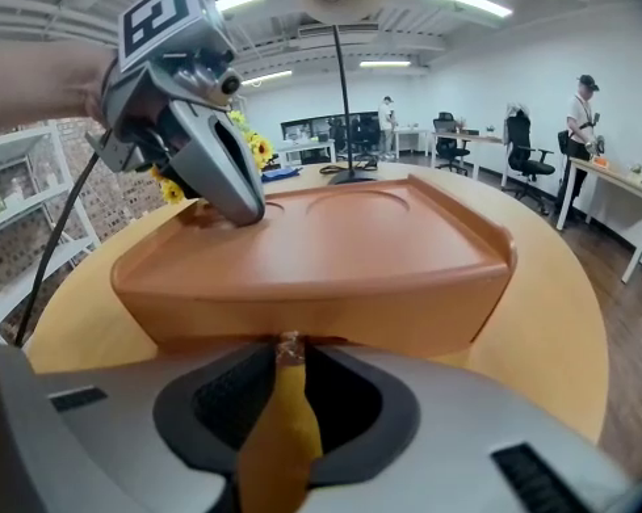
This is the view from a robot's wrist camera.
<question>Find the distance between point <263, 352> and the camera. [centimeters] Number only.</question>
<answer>9.3</answer>
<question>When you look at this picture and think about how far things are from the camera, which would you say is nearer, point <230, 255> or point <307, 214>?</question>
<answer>point <230, 255></answer>
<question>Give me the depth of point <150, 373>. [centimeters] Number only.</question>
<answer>5.6</answer>
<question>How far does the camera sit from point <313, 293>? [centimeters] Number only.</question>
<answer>9.9</answer>
